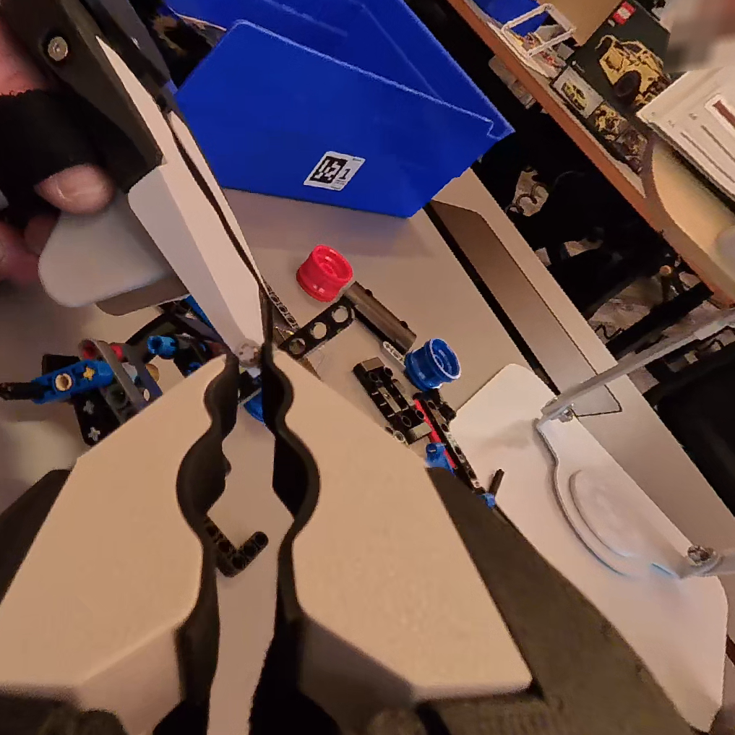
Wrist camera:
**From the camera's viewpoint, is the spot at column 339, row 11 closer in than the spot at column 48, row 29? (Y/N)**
N.

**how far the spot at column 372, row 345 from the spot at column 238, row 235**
0.197 metres.

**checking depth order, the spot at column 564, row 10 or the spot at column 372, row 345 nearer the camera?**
The spot at column 372, row 345.

